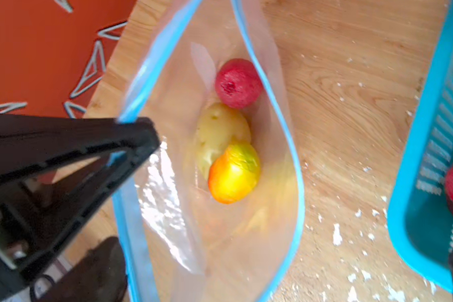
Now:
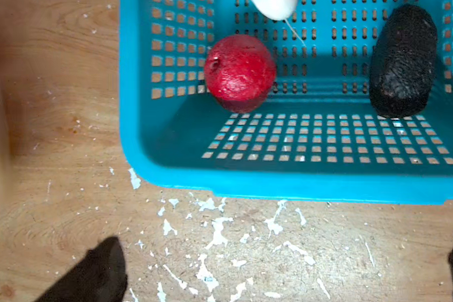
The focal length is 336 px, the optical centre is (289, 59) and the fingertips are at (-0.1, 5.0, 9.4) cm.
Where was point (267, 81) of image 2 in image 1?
out of view
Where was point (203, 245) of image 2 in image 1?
out of view
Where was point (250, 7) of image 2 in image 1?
out of view
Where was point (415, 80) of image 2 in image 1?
out of view
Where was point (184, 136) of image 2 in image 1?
[423, 228]
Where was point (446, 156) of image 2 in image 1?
out of view
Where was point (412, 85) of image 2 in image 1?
out of view
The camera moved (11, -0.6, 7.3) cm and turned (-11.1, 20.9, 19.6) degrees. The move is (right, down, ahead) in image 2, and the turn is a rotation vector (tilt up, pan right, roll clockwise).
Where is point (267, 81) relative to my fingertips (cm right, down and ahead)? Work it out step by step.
Same point in image 1: out of view, so can't triangulate
Depth: about 26.9 cm
Right of the camera: about -1.8 cm
Down from the camera: about 1.6 cm
From the fingertips = (right, down, depth) - fingertips = (-1.8, 1.6, 26.9) - (-0.1, 5.0, 9.4) = (-1.7, -3.4, 17.5) cm
Is that point where the fingertips would close? no
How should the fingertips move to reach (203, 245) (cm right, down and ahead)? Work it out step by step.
Same point in image 1: out of view, so can't triangulate
Depth: about 31.9 cm
Right of the camera: about -8.1 cm
Down from the camera: about 16.6 cm
From the fingertips = (right, down, depth) - fingertips = (-8.1, 16.6, 31.9) - (-0.1, 5.0, 9.4) = (-8.0, 11.6, 22.5) cm
Is that point where the fingertips would close? no
